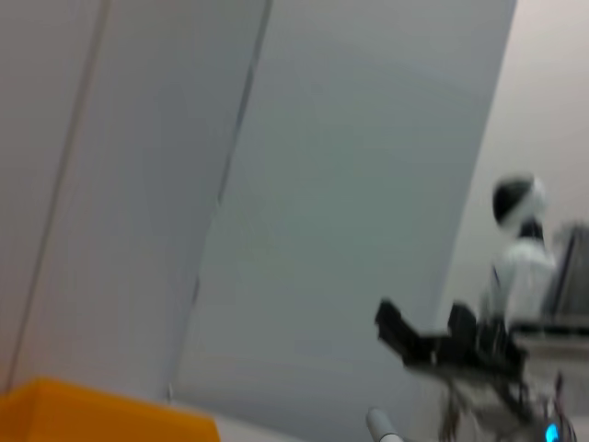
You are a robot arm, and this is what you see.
The spot at (454,296) and the spot at (537,205): distance?
[1] 405 mm [2] 684 mm
2

hey which is further back, the spot at (430,411) or the spot at (324,193)
[1] the spot at (430,411) [2] the spot at (324,193)
1

Determine whether the spot at (537,205) is positioned at a distance of less than 3000 mm from the camera.
[1] Yes [2] No
1

Measure the spot at (324,193) to the spot at (318,385), straight line.
[1] 576 mm [2] 309 mm [3] 166 mm [4] 1074 mm
2

Okay, the spot at (454,296) versus the spot at (318,385): which one's closer to the camera?
[1] the spot at (318,385) [2] the spot at (454,296)
1

Under 1000 mm from the camera, the spot at (52,287)?
[1] Yes [2] No
1

